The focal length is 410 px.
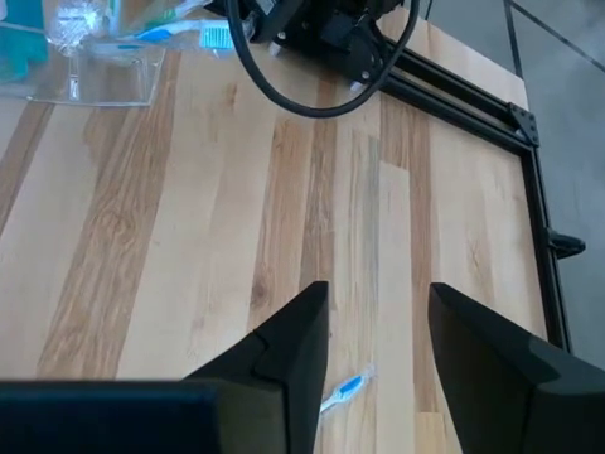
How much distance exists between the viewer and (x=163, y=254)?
334 mm

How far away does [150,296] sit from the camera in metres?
0.319

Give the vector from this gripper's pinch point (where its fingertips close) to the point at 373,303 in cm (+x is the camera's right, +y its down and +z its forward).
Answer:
(5.1, 5.7, 29.7)

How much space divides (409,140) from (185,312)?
338mm

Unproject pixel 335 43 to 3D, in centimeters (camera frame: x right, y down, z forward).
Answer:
(3.8, -20.7, 45.9)

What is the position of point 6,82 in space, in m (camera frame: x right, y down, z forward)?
(-0.218, -0.107, 0.324)

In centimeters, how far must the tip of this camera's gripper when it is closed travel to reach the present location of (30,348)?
26.6

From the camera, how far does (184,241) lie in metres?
0.344

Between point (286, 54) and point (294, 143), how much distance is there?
0.113 metres

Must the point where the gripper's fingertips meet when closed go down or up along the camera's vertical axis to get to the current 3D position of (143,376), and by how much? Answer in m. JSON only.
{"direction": "down", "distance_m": 0.087}

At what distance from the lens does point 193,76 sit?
1.316 feet

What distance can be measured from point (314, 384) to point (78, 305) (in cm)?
26.7

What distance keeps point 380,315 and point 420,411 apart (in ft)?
0.325

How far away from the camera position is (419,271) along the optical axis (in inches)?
17.47

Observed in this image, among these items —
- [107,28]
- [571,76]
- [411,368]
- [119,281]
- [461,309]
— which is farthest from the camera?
[571,76]

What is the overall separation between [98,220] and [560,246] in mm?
559

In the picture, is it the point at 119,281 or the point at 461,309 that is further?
the point at 119,281

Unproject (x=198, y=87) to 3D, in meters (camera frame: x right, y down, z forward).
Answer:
(-0.098, -0.132, 0.399)

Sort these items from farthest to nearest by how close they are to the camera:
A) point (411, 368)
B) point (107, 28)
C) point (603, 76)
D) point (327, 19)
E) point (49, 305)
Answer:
point (603, 76) > point (327, 19) > point (411, 368) > point (107, 28) > point (49, 305)

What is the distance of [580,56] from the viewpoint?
9.826 ft

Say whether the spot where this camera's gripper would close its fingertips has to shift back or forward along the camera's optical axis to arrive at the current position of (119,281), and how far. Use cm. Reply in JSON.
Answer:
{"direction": "forward", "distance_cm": 20.6}

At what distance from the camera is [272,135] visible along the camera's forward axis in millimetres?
418

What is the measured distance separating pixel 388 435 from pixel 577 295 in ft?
6.822

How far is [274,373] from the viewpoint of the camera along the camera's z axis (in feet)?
0.199

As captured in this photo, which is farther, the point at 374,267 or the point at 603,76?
the point at 603,76

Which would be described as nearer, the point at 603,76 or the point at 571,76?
the point at 571,76

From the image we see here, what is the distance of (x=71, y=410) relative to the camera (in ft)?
0.123
